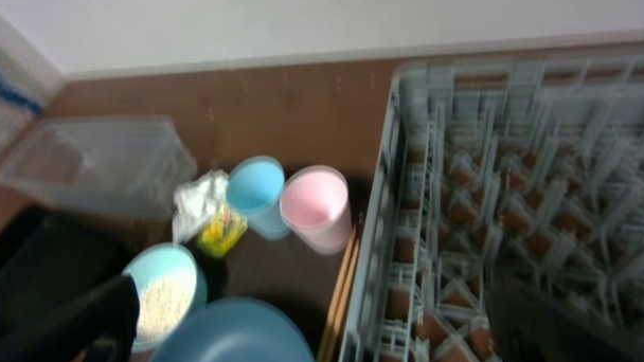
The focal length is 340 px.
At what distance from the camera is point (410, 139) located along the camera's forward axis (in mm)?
473

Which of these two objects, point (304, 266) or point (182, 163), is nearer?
point (304, 266)

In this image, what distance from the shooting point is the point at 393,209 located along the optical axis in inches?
15.44

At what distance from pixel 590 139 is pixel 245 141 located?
47.8 cm

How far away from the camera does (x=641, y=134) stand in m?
0.382

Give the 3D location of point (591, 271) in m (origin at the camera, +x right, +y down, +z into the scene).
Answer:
(0.253, 0.085, 0.328)

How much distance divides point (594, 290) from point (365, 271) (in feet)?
0.705

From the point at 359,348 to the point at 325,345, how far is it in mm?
85

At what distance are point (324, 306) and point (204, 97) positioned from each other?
50.0cm

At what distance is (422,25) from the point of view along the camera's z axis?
1.823ft

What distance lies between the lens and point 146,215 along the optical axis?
52.9 centimetres

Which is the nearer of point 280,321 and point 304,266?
point 280,321

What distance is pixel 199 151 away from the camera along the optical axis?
60.1 centimetres

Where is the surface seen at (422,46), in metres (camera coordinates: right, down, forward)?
(0.170, -0.230, 0.584)

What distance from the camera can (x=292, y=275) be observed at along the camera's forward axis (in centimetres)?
41.7

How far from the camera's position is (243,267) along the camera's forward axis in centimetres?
44.2

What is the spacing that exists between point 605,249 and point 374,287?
22.4 cm

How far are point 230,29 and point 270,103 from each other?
0.175 meters

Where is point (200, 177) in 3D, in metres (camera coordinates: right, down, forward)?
(-0.201, -0.006, 0.562)

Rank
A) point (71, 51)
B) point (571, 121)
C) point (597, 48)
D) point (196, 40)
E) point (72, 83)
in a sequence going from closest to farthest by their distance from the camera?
point (571, 121) → point (597, 48) → point (196, 40) → point (71, 51) → point (72, 83)

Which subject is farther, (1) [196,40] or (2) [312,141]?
(1) [196,40]

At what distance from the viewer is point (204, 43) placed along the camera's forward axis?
0.705 meters

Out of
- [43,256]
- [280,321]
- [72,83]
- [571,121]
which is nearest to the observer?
[280,321]
